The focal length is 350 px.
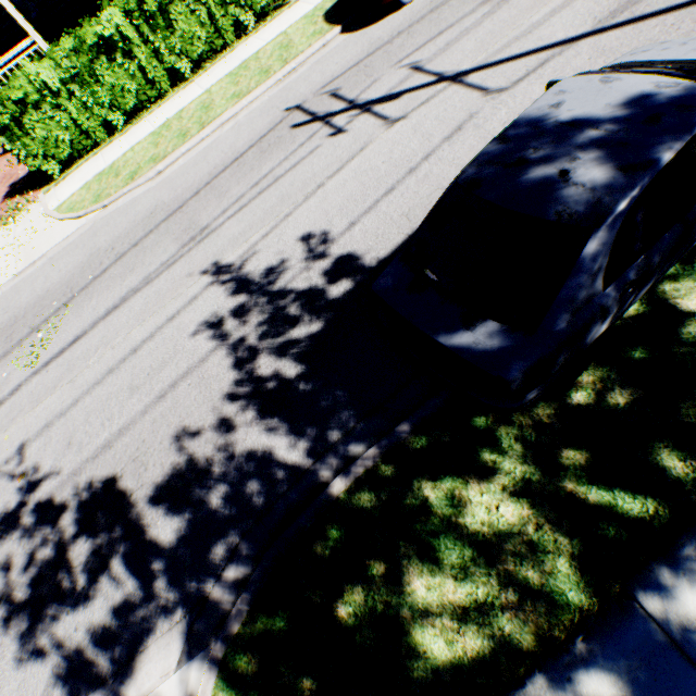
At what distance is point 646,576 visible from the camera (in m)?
2.66

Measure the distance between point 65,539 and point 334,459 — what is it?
3.88m

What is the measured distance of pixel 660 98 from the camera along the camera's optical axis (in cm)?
267

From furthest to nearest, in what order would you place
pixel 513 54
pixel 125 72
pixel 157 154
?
1. pixel 125 72
2. pixel 157 154
3. pixel 513 54

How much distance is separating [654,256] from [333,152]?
561 cm

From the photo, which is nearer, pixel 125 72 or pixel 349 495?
pixel 349 495

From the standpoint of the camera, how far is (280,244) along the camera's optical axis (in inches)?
234

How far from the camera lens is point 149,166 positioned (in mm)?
8734

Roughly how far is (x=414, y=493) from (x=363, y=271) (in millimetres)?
3056

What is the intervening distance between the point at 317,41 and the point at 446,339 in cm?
986

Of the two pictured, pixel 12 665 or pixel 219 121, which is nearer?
pixel 12 665

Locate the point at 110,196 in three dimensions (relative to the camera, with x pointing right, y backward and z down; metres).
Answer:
(-5.95, -8.71, -3.80)

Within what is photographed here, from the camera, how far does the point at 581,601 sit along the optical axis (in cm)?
271

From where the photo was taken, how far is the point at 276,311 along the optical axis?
17.3 ft

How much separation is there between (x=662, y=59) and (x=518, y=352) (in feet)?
12.3

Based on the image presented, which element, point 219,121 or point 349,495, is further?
point 219,121

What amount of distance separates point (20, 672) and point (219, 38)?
1475cm

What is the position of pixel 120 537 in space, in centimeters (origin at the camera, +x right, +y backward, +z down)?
(-287, -438, 239)

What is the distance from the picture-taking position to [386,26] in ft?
26.9

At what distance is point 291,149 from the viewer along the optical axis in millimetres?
7137

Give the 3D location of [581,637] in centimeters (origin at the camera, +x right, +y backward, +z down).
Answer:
(176, -263, 219)

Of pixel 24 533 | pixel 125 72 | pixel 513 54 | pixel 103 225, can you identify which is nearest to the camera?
pixel 24 533

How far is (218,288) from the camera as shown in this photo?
234 inches
